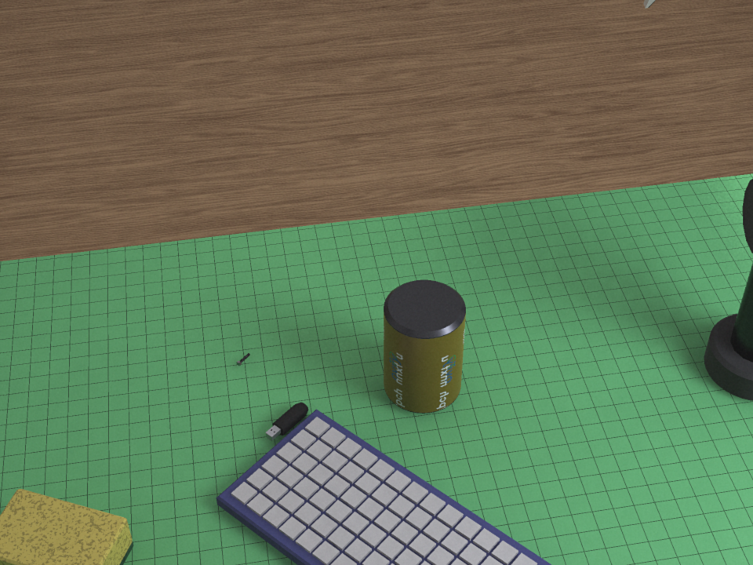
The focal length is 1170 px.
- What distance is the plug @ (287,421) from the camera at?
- Roughly 107.5 centimetres.
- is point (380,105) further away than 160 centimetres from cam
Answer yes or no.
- Yes.
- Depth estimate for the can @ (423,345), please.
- Roughly 102.8 centimetres.
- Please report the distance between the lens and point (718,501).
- Roughly 102.2 centimetres.
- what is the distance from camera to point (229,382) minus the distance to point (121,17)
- Roughly -227.5 centimetres.
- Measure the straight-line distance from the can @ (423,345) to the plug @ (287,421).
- Roughly 15.1 centimetres.
